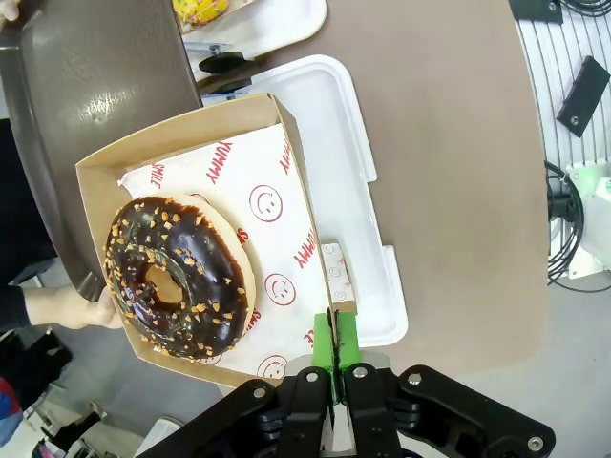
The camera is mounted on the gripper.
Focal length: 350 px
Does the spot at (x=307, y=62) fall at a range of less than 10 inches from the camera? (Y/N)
N
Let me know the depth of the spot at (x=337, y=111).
16.6 inches
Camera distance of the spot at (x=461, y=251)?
19.1 inches
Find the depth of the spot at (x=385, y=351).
22.3 inches
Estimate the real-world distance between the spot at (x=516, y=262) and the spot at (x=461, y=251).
3.8 inches
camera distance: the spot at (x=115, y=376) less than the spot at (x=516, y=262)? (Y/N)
N
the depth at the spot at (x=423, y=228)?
19.0 inches
